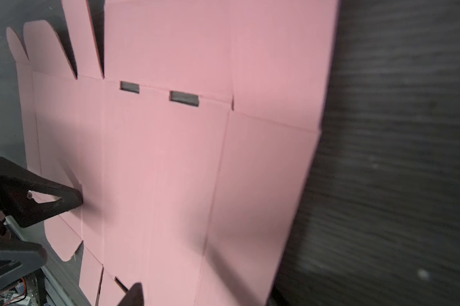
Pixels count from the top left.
Input: The gripper must shift which way to line up with the sheet at (162, 175), left or right? Reply in plain English.
Output: Left for the sheet at (162, 175).
Input: What distance along the pointing axis separates the jaws from the sheet at (162, 175)? Reply in plain English.
Output: Roughly 44 millimeters ahead of the tips.
Input: In the image seen by the wrist camera, must the arm shift upward or downward to aim at the sheet at (162, 175)? Reply in plain English.
Output: Nudge it up.
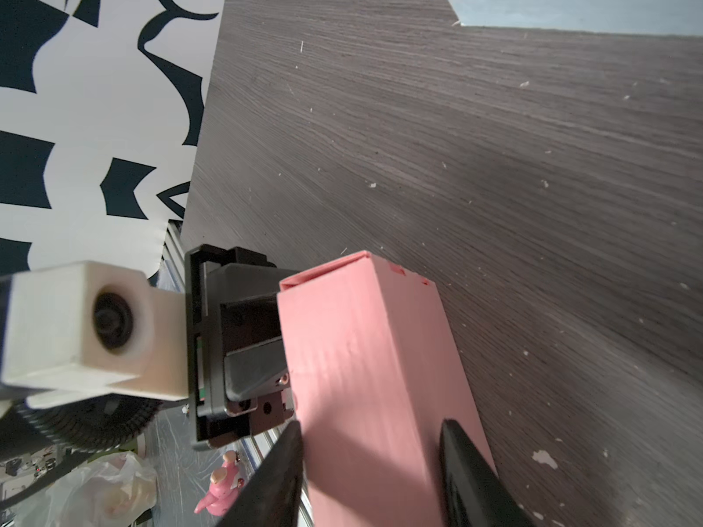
Input: The gripper must shift which way to line up with the blue box at (632, 18), left or right? Reply in plain English.
Output: Right for the blue box at (632, 18).
Input: What distance along the pointing axis separates the jaws from the blue box at (632, 18)? Reply in plain English.
Output: Roughly 92 millimeters ahead of the tips.
Input: In the image seen by the wrist camera, must the arm shift upward or downward to aim at the blue box at (632, 18)? Reply in plain English.
Output: Nudge it up.
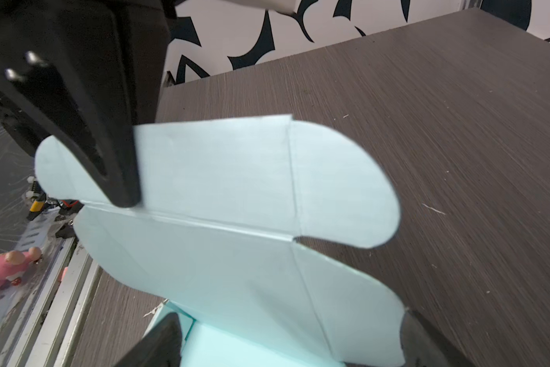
Input: The gripper must shift which way to line up with the lid at (219, 188), left or right? Reply in plain English.
Output: Left for the lid at (219, 188).
Input: What distance along the pointing axis separates the jaws from the lid at (219, 188)? Reply in plain English.
Output: Roughly 26 millimeters ahead of the tips.
Input: In the image seen by the wrist camera, must the arm shift upward or downward to aim at the lid at (219, 188)? Reply in plain English.
Output: Nudge it up.
